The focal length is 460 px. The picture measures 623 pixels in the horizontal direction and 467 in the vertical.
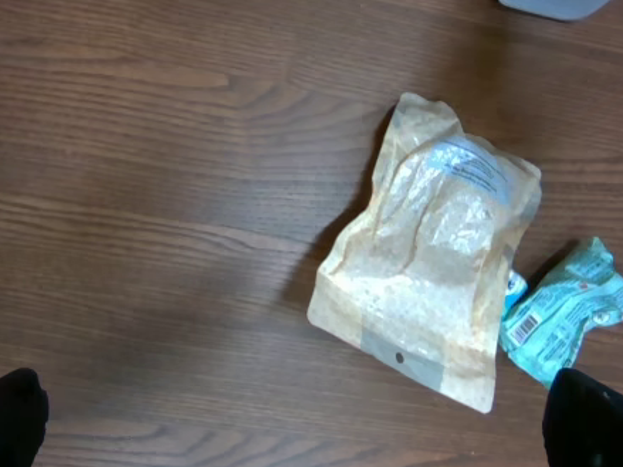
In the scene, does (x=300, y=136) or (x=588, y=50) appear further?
(x=588, y=50)

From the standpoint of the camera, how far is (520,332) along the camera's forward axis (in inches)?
15.62

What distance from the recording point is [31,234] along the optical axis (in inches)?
13.16

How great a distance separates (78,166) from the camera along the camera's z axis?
0.342 meters

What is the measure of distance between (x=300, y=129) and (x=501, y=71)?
0.192 m

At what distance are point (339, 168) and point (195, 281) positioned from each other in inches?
5.94

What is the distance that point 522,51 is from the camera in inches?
16.86

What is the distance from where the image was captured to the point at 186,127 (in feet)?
1.185

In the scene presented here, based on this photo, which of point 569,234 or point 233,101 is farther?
point 569,234

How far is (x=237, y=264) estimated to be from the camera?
14.49 inches

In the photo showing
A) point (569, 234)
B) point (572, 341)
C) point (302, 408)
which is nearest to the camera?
point (302, 408)

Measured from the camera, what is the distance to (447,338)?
348mm

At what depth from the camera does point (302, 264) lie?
38.0cm

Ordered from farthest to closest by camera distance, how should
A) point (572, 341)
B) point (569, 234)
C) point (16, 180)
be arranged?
point (569, 234) > point (572, 341) > point (16, 180)

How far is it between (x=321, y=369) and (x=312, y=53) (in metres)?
0.263

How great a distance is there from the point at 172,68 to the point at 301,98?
107 mm

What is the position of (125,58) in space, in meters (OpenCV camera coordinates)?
(-0.147, -0.138, 0.352)

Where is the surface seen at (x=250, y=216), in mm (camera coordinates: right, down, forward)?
(-50, -14, 371)

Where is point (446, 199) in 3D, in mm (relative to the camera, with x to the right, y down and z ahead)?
(103, -26, 368)

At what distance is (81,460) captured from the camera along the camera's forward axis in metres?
0.340

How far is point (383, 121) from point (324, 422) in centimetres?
25.6

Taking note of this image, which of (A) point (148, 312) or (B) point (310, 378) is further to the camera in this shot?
(B) point (310, 378)

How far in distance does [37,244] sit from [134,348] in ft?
0.357
